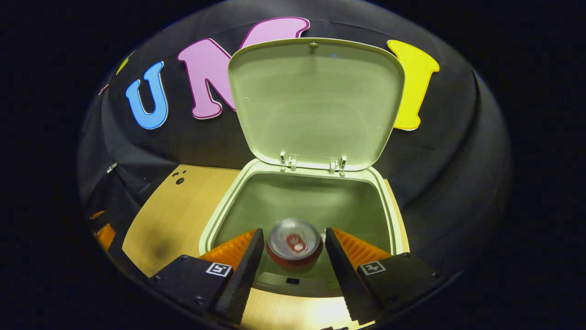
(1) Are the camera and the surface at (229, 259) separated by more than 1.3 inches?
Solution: Yes.
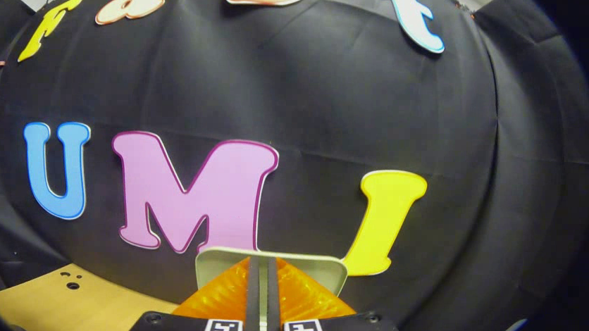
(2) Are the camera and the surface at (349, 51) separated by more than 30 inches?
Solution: No.
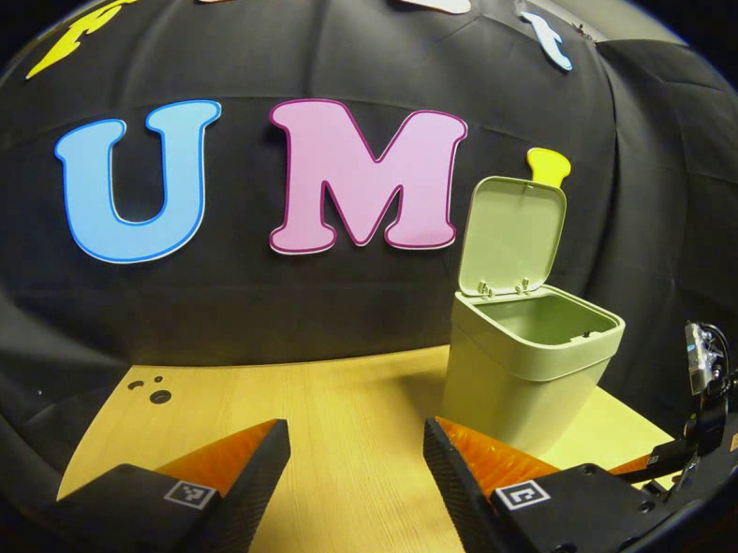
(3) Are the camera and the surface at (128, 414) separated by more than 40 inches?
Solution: No.
